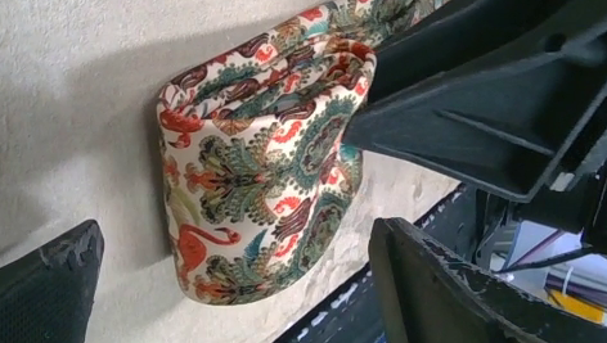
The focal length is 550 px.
From where the camera sits, does point (454,175) lie nearer than point (169,134)? (yes/no)
No
Point (396,1): how much farther than point (440,305)?
6.1 in
depth from camera for point (287,337)
11.1 in
How much is the distance from point (579,271) to point (440,305)?
33.5 in
How far apart are point (169,134) and point (287,337) in real space, point to point?
6.2 in
From this vantage point, how far off is point (579,271)?
33.6 in
Guess how far point (23,339) is from the lens.
3.9 in
